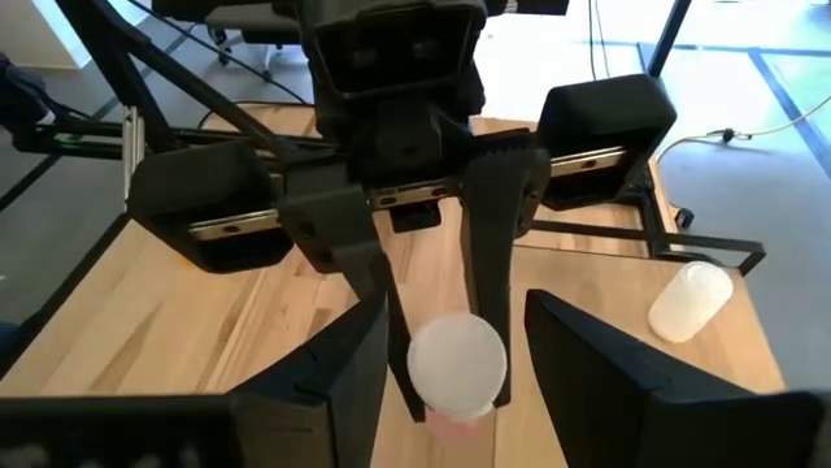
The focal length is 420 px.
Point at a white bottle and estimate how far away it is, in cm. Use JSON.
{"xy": [696, 293], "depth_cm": 27.4}
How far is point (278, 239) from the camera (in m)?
0.164
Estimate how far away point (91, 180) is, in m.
1.864
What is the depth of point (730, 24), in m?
2.714
